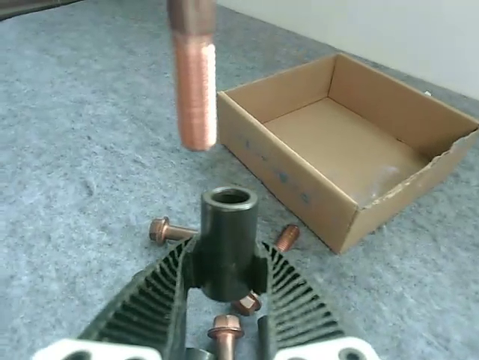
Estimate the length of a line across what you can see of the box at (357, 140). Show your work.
True span ~ 16.0 cm
Edge pixels: (283, 71), (417, 196)
Span in pixels = sqrt((417 - 283)**2 + (196 - 71)**2) = 183 px
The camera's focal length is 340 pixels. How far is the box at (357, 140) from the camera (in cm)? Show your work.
Depth = focal length * true span / span in pixels = 340 * 16.0 / 183 = 29.7 cm
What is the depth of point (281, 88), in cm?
32.3
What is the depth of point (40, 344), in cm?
18.8
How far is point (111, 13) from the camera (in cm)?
53.9
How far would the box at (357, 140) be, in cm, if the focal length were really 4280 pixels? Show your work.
Depth = focal length * true span / span in pixels = 4280 * 16.0 / 183 = 374.2 cm
